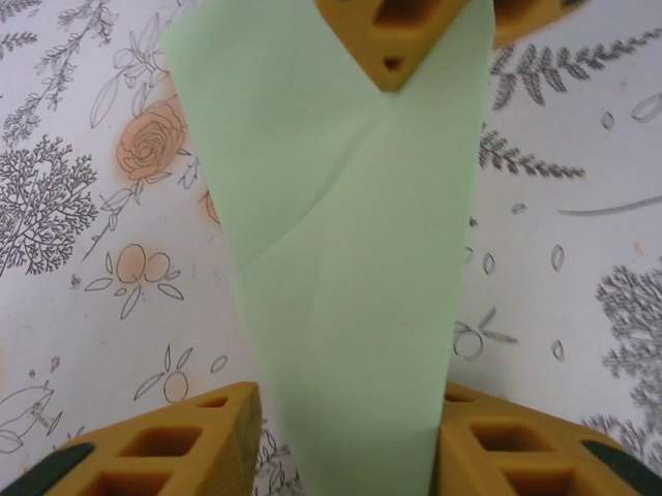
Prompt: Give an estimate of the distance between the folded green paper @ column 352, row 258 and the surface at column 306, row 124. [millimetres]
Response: 44

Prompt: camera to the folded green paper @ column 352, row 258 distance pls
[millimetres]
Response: 91

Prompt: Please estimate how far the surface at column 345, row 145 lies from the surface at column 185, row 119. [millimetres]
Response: 66

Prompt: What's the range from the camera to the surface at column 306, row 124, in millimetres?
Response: 112

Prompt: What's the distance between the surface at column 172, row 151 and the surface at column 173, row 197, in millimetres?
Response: 17

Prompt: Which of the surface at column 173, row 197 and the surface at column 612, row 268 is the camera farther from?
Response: surface at column 173, row 197

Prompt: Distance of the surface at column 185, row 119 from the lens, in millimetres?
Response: 138

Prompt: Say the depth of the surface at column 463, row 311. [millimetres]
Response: 99

